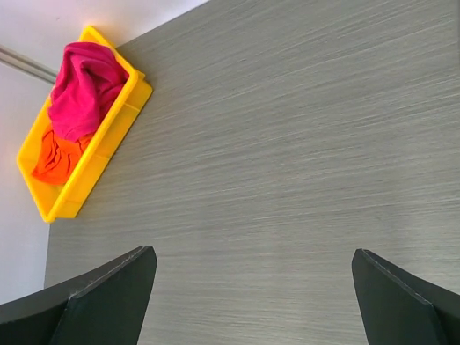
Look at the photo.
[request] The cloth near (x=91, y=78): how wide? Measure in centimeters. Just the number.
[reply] 10.5
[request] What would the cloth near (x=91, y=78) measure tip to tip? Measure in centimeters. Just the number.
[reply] 19.0
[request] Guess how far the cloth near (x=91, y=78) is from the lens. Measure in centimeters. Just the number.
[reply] 63.2
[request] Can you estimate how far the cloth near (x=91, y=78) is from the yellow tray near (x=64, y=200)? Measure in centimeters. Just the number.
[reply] 25.4
